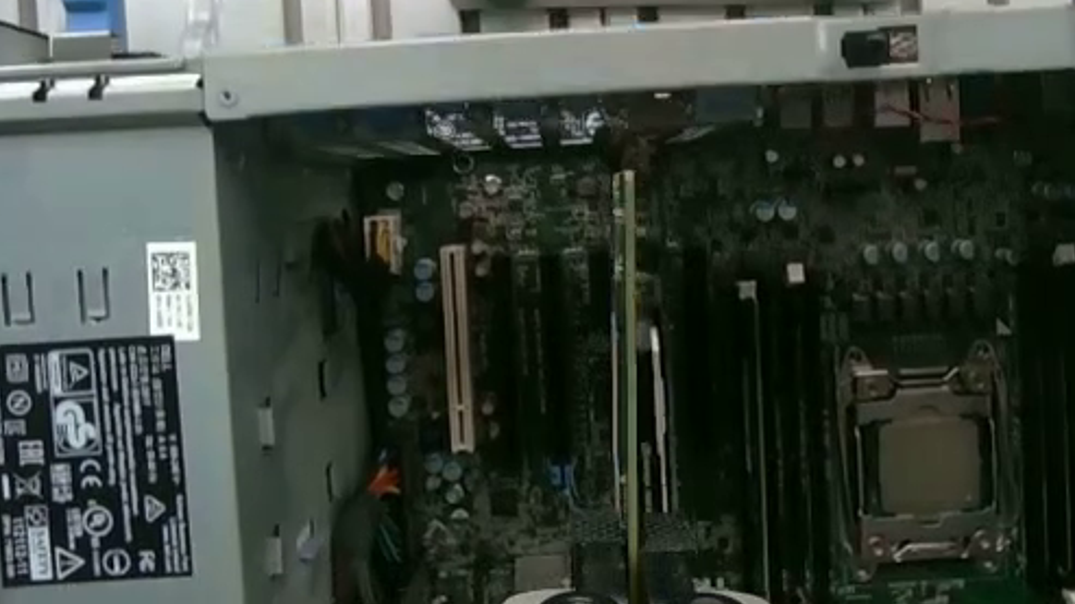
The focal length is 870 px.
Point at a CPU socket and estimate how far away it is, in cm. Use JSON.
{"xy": [921, 430], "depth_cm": 36.8}
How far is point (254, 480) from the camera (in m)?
0.24
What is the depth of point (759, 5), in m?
0.39
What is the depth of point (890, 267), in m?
0.37
